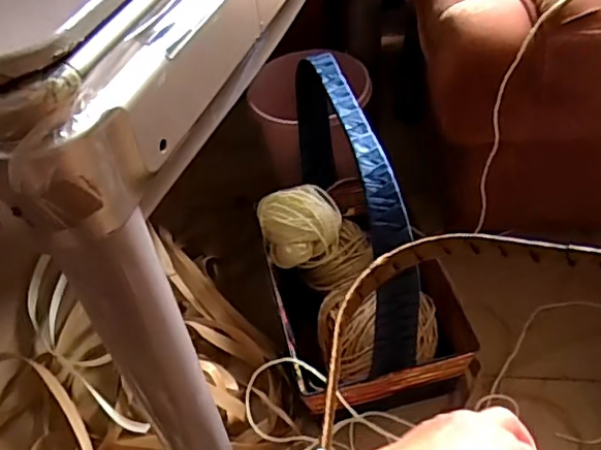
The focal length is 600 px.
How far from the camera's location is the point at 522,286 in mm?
1114

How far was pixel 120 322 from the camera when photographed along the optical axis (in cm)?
49.3

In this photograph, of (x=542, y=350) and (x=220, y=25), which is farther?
(x=542, y=350)

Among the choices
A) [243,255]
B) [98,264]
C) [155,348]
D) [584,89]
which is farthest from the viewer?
[243,255]

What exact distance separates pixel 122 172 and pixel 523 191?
0.983m

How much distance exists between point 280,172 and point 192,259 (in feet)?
0.867

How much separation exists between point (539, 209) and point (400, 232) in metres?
0.628

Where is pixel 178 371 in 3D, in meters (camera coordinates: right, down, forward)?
(-0.117, 0.139, 0.568)

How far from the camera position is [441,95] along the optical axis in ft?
3.229

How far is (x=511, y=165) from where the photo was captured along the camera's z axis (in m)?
1.166

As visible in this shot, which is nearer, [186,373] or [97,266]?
[97,266]

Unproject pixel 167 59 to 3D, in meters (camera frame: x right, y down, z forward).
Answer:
(-0.090, -0.113, 0.406)

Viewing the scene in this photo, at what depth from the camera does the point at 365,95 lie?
118.0 centimetres

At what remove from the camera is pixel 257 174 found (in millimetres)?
1269

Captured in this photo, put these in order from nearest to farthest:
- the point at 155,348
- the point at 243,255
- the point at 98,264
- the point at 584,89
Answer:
the point at 98,264 < the point at 155,348 < the point at 584,89 < the point at 243,255

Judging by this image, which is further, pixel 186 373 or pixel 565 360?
pixel 565 360

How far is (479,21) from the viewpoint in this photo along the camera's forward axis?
83.8cm

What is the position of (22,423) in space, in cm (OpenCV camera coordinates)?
(-47.3, 33.8, 101.5)

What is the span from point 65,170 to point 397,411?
0.797 meters

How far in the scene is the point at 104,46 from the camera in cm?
34.9

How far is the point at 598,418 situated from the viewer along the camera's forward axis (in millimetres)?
974

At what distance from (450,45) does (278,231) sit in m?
0.415

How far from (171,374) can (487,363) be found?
69.1cm
